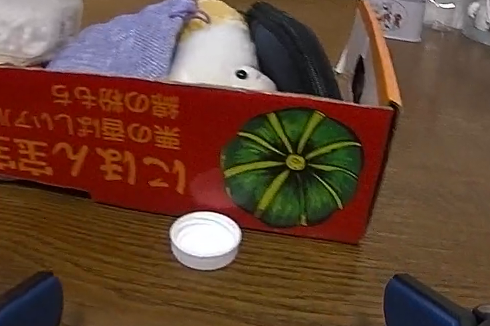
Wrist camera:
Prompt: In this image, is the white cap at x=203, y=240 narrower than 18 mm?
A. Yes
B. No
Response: B

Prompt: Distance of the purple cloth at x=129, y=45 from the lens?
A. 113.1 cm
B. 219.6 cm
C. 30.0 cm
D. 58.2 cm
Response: C

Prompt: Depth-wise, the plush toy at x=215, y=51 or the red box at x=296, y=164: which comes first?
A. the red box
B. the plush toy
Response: A

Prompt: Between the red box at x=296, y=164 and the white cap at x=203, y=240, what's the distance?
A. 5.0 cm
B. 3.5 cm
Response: A

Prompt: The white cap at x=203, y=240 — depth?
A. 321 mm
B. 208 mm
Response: B

